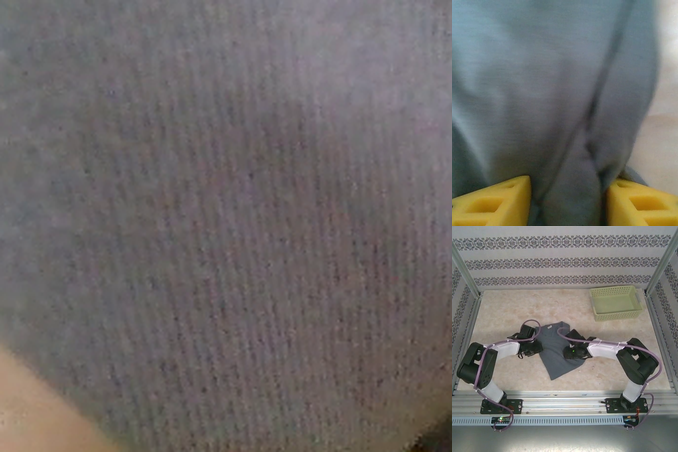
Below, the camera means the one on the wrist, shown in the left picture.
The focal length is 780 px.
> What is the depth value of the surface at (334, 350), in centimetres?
6.6
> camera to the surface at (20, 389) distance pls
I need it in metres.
0.081
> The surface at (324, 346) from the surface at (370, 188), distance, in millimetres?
14
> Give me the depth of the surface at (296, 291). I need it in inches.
2.5
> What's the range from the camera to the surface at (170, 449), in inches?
2.6
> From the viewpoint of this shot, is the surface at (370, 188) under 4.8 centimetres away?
no
